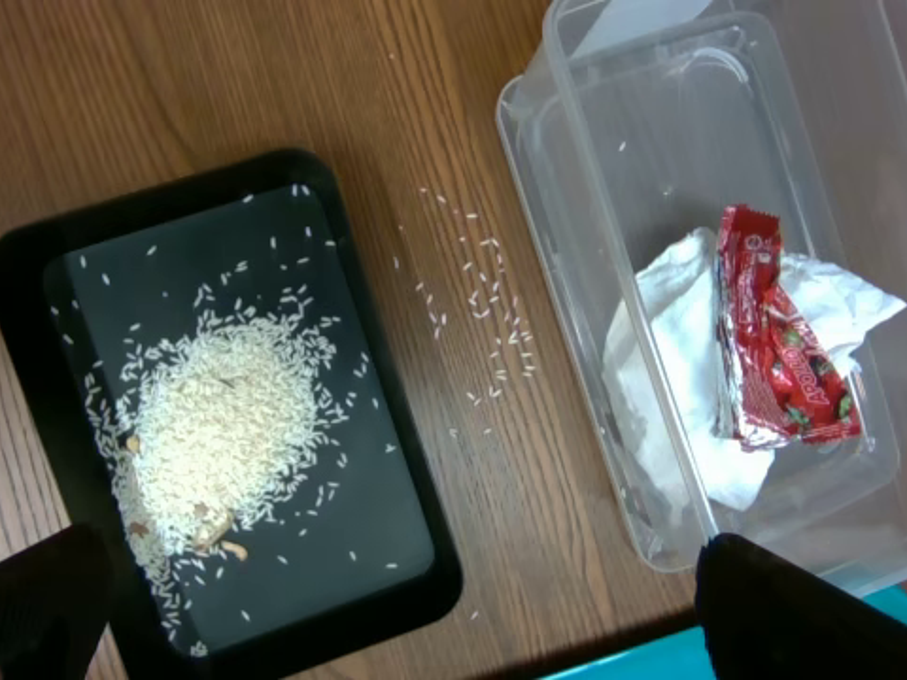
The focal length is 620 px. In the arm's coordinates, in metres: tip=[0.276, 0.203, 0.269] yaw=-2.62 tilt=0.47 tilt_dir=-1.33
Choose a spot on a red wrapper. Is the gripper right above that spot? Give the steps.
Red wrapper: pixel (787, 397)
Spot straight below the gripper: (344, 395)
Error right in the image ≈ 0.238 m
Error up in the image ≈ 0.004 m
Image right, in the arm's axes = (cos(yaw), sin(yaw)) = (cos(-2.62), sin(-2.62)) = (-0.867, -0.498)
Image up, in the arm's axes = (-sin(yaw), cos(yaw)) = (0.498, -0.867)
Move = error right × image right + error up × image up = 0.238 × (-0.867, -0.498) + 0.004 × (0.498, -0.867) = (-0.204, -0.122) m
Target = tip + move = (0.276, 0.203) + (-0.204, -0.122) = (0.072, 0.081) m
Distance to move = √((-0.204)² + (-0.122)²) = 0.238 m
Lined up (within 0.02 m)? 0.238 ≥ 0.02, so no
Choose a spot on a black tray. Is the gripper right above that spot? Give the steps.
Black tray: pixel (327, 603)
Spot straight below the gripper: (344, 395)
Error right in the image ≈ -0.009 m
Error up in the image ≈ -0.125 m
Image right, in the arm's axes = (cos(yaw), sin(yaw)) = (cos(-2.62), sin(-2.62)) = (-0.867, -0.498)
Image up, in the arm's axes = (-sin(yaw), cos(yaw)) = (0.498, -0.867)
Move = error right × image right + error up × image up = -0.009 × (-0.867, -0.498) + (-0.125) × (0.498, -0.867) = (-0.054, 0.113) m
Target = tip + move = (0.276, 0.203) + (-0.054, 0.113) = (0.222, 0.316) m
Distance to move = √((-0.054)² + 0.113²) = 0.125 m
Lined up (within 0.02 m)? 0.125 ≥ 0.02, so no
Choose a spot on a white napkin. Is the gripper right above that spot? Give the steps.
White napkin: pixel (845, 305)
Spot straight below the gripper: (344, 395)
Error right in the image ≈ 0.280 m
Error up in the image ≈ 0.055 m
Image right, in the arm's axes = (cos(yaw), sin(yaw)) = (cos(-2.62), sin(-2.62)) = (-0.867, -0.498)
Image up, in the arm's axes = (-sin(yaw), cos(yaw)) = (0.498, -0.867)
Move = error right × image right + error up × image up = 0.280 × (-0.867, -0.498) + 0.055 × (0.498, -0.867) = (-0.215, -0.187) m
Target = tip + move = (0.276, 0.203) + (-0.215, -0.187) = (0.061, 0.016) m
Distance to move = √((-0.215)² + (-0.187)²) = 0.285 m
Lined up (within 0.02 m)? 0.285 ≥ 0.02, so no
